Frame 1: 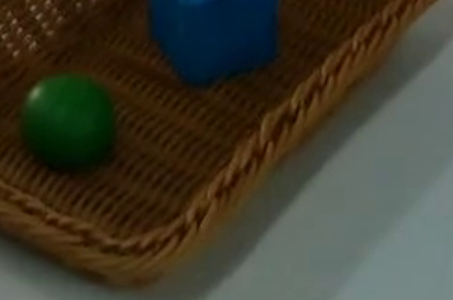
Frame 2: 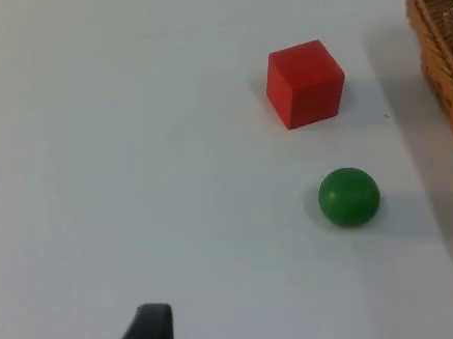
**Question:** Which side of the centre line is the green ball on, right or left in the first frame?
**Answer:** Left.

